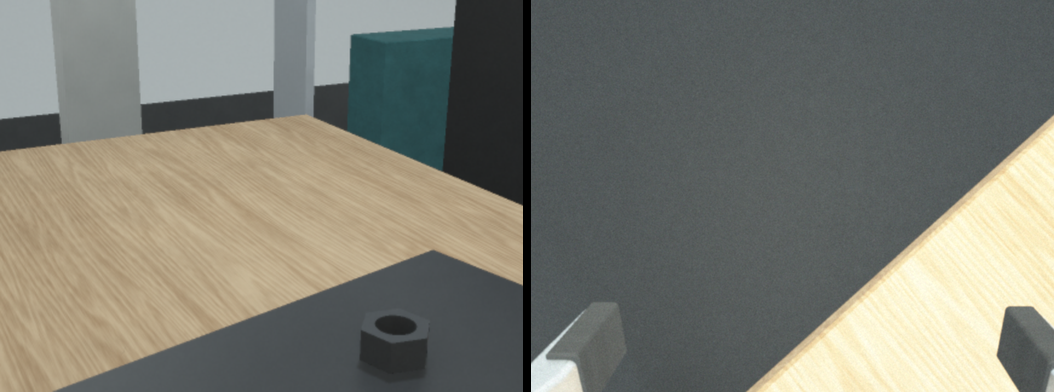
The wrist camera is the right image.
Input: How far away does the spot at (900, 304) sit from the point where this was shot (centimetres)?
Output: roughly 21.2 cm
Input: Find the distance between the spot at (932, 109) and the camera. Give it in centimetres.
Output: roughly 124.2 cm
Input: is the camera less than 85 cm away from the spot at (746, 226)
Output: no
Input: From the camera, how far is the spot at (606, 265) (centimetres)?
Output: roughly 107.3 cm
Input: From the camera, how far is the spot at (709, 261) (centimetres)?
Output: roughly 109.1 cm
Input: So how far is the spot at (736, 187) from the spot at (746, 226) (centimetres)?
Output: roughly 11.8 cm
